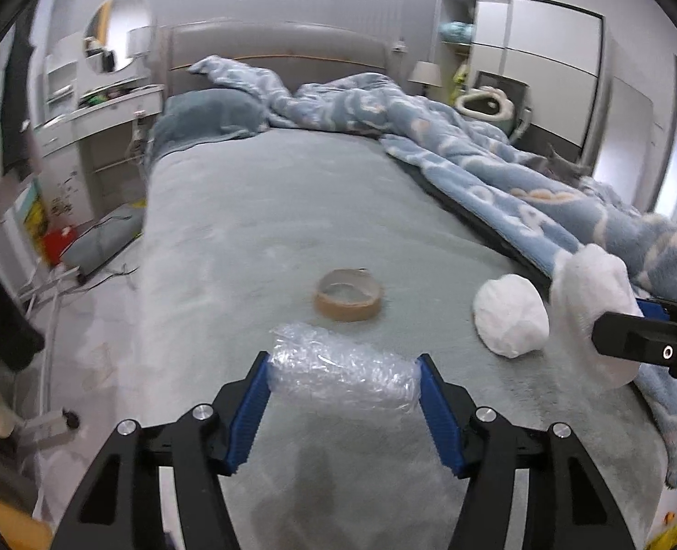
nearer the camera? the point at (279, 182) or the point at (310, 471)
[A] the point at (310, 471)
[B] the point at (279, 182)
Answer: A
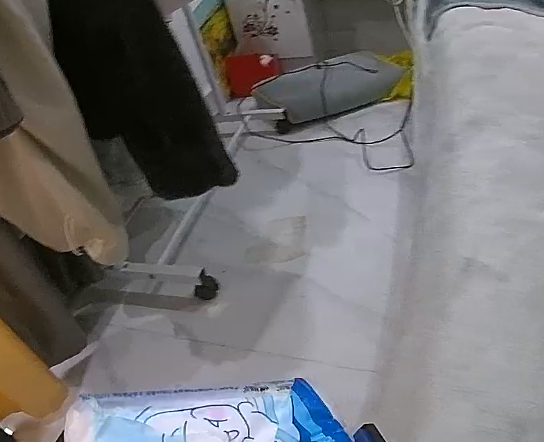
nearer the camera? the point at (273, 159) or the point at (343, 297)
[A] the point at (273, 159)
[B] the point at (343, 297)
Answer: B
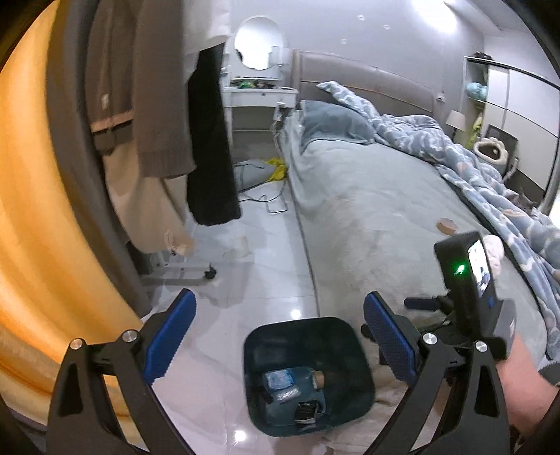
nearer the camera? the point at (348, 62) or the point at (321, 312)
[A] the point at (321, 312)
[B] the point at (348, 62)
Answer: A
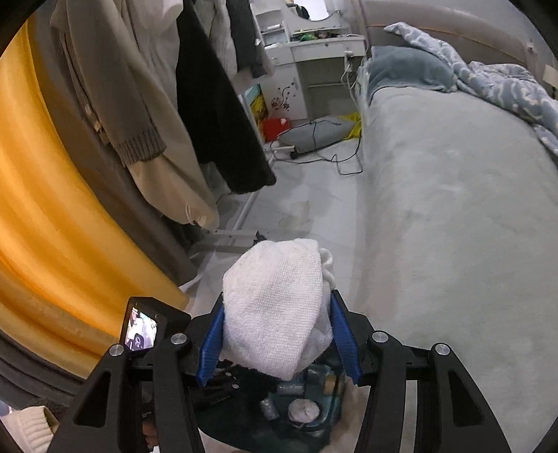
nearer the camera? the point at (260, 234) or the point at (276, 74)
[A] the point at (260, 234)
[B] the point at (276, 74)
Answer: A
